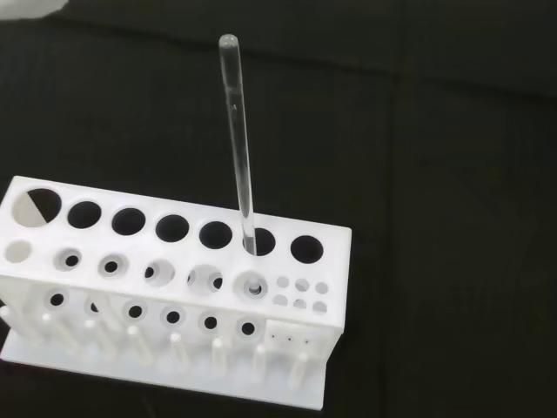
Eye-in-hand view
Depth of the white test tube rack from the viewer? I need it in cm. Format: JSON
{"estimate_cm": 33}
